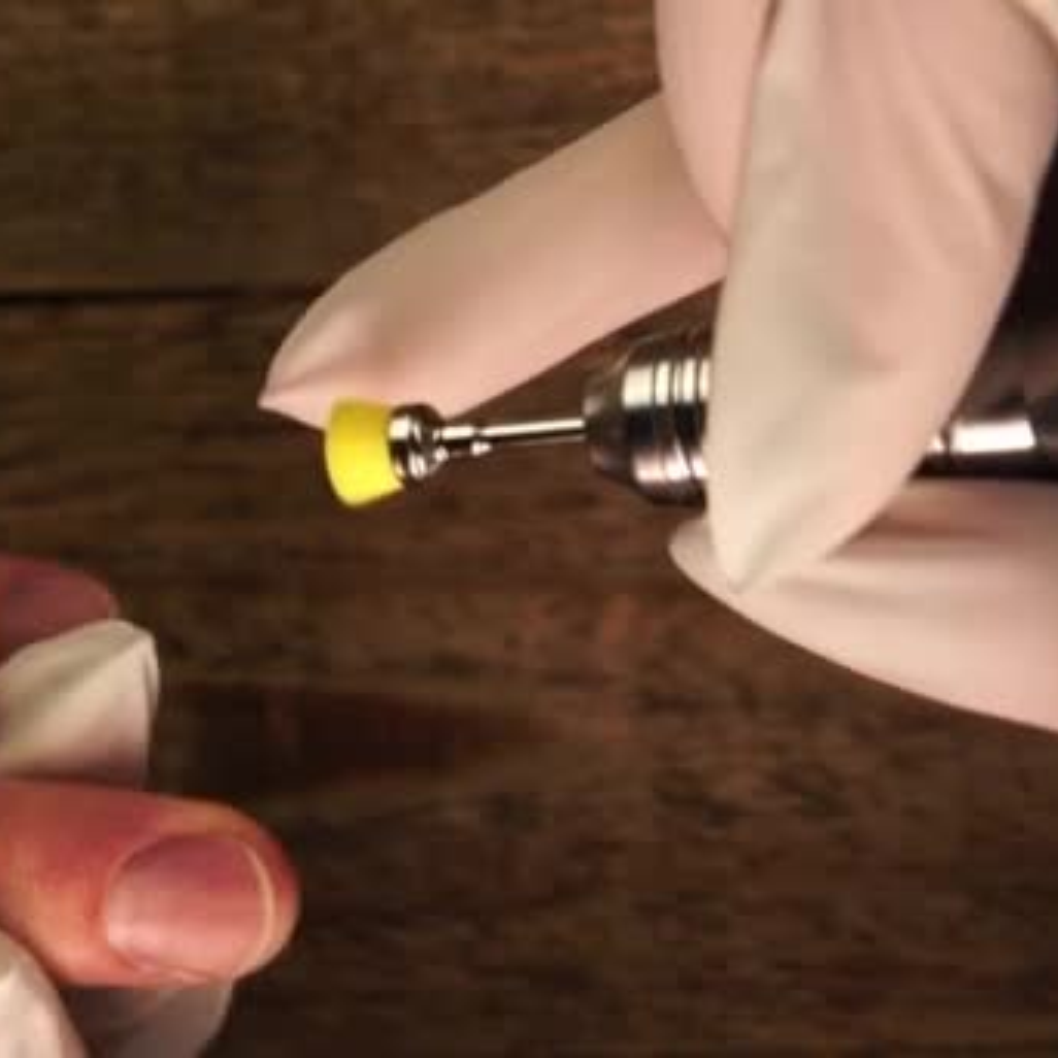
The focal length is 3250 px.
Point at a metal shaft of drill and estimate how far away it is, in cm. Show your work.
Pixel: (508, 434)
Edge pixels: (440, 440), (586, 428)
Apparent size = sqrt((586 - 440)^2 + (440 - 428)^2) = 146 px
Actual size ≈ 1.3 cm
Depth = focal length * actual size / apparent size = 3250 * 1.3 / 146 = 28.9 cm
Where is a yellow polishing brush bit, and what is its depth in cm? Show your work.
Pixel: (416, 447)
Edge pixels: (329, 456), (583, 425)
Apparent size = sqrt((583 - 329)^2 + (456 - 425)^2) = 256 px
Actual size ≈ 2.3 cm
Depth = focal length * actual size / apparent size = 3250 * 2.3 / 256 = 29.2 cm
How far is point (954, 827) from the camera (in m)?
0.343
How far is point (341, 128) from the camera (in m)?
0.358
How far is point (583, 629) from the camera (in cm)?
34.9
